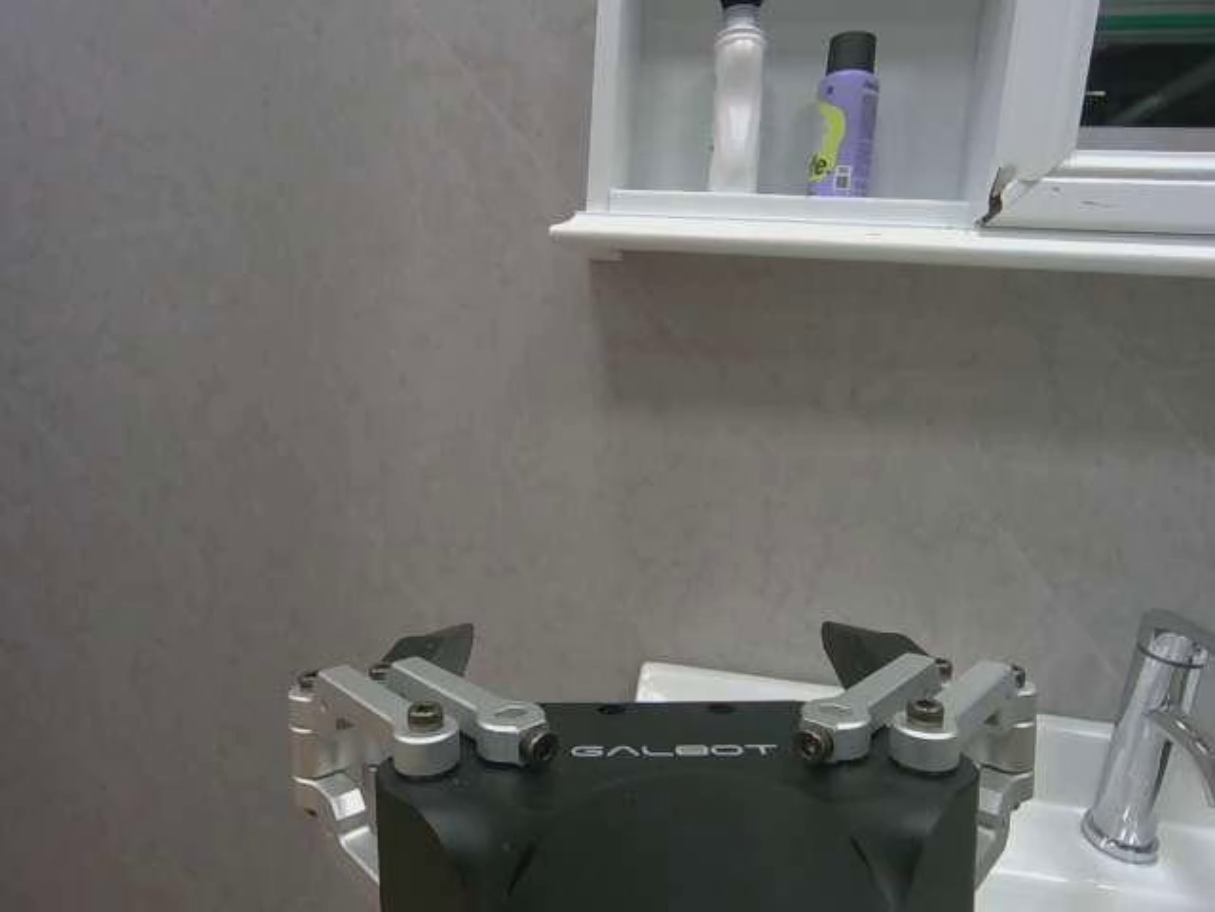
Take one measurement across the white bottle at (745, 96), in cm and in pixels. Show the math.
Physical size ~ 3.4 cm
Edge pixels: (717, 95), (762, 97)
Size in the image = sqrt((762 - 717)**2 + (97 - 95)**2) = 45 px
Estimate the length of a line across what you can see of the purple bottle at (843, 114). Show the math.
Physical size ~ 4.0 cm
Edge pixels: (822, 112), (876, 118)
Size in the image = sqrt((876 - 822)**2 + (118 - 112)**2) = 54 px
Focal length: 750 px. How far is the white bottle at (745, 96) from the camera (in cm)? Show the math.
Depth = focal length * physical size / size in the image = 750 * 3.4 / 45 = 56.7 cm
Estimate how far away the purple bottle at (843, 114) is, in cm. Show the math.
Depth = focal length * physical size / size in the image = 750 * 4.0 / 54 = 55.6 cm
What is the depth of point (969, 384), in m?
0.607
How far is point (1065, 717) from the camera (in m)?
0.632
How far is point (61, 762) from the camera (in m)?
0.836
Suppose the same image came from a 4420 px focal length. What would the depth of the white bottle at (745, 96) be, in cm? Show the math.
Depth = focal length * physical size / size in the image = 4420 * 3.4 / 45 = 334.0 cm
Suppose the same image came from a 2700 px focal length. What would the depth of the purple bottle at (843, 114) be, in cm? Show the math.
Depth = focal length * physical size / size in the image = 2700 * 4.0 / 54 = 200.0 cm
